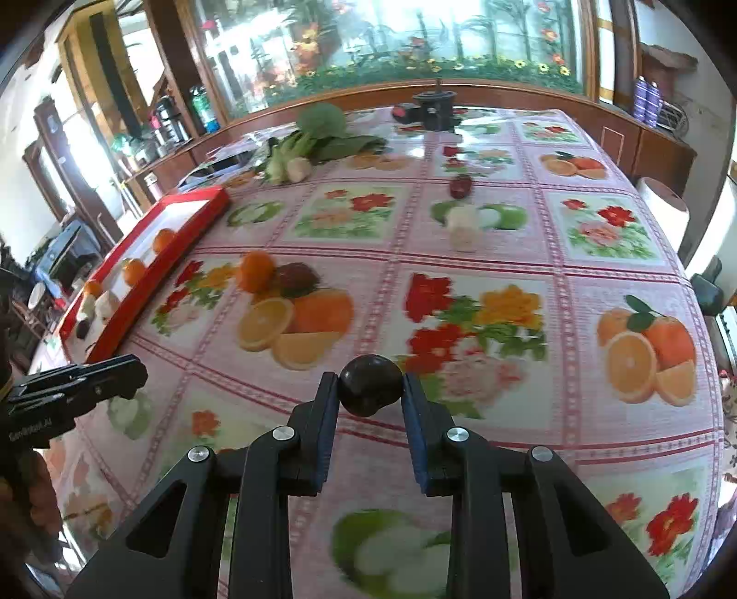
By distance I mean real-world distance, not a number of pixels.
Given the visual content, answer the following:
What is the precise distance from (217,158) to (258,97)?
0.903m

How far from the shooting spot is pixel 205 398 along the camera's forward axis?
0.161 metres

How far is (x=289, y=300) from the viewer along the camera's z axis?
20.0 cm

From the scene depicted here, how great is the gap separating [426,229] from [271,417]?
0.586 feet

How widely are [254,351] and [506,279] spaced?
0.577 feet

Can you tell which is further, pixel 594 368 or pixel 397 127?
pixel 397 127

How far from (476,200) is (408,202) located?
0.211 feet

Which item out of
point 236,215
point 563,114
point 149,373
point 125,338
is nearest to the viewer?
point 149,373

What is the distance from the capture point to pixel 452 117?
0.355m

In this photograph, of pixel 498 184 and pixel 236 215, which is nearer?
pixel 498 184

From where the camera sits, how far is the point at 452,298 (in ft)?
0.570

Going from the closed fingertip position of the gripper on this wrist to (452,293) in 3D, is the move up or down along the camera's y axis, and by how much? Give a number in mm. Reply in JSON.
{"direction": "up", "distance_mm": 45}

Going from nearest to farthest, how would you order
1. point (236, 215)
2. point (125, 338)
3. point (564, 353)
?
point (564, 353) < point (125, 338) < point (236, 215)

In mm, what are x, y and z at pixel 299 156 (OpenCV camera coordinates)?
(-88, -198, 327)

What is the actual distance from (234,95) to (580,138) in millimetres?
1557

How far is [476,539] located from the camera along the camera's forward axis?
40mm

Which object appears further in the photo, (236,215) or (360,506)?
(236,215)

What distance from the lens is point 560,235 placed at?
18.2cm

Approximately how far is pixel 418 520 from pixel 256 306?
0.178 meters

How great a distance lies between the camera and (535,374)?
5.08 inches

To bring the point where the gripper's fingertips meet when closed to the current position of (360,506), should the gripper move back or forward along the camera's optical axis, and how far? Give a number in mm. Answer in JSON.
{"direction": "back", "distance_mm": 20}

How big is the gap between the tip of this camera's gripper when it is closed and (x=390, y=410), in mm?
22

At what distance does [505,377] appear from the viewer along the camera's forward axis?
134mm

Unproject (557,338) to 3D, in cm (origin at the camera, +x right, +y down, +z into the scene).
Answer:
(11.0, 1.8, 13.6)

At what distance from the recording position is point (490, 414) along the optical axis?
124 mm

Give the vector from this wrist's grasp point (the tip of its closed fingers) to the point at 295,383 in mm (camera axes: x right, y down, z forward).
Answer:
(-43, 8, 29)

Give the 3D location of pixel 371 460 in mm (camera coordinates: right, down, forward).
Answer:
(3, 75, 124)
